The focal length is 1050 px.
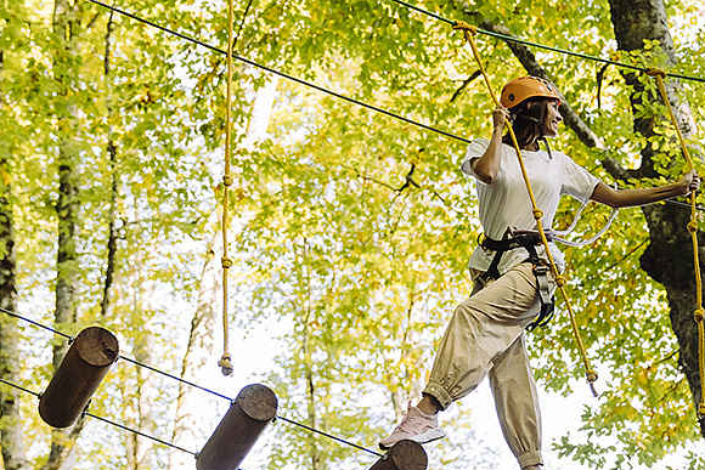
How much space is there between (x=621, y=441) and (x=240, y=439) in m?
5.07

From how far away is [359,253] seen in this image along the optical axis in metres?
9.49

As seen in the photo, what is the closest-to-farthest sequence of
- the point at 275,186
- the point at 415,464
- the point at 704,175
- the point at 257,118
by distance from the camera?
the point at 415,464 < the point at 704,175 < the point at 257,118 < the point at 275,186

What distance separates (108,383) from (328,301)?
297cm

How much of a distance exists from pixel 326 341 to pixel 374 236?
2228mm

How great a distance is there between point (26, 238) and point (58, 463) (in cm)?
407

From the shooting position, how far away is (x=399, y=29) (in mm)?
7253

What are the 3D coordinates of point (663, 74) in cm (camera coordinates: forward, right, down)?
(466, 142, -73)

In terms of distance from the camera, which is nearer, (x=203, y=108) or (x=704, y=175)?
(x=704, y=175)

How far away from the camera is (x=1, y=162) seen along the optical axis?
8.42 metres

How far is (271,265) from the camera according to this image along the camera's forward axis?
38.5 feet

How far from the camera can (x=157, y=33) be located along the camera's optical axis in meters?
9.45

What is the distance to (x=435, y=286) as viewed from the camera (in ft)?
33.6

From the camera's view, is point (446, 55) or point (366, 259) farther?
point (366, 259)

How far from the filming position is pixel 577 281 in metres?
7.76

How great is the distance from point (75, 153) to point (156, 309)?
460 centimetres

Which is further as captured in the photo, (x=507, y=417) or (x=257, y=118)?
(x=257, y=118)

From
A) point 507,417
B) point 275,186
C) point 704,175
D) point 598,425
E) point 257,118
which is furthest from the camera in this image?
point 275,186

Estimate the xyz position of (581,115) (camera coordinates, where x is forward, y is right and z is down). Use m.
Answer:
(8.07, 1.79, -0.93)

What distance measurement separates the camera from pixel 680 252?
6.54 meters

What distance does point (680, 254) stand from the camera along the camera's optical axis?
6.53 meters

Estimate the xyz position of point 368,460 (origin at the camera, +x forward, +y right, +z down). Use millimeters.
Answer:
(17764, 288, 3777)

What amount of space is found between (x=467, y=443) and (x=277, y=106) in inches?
280
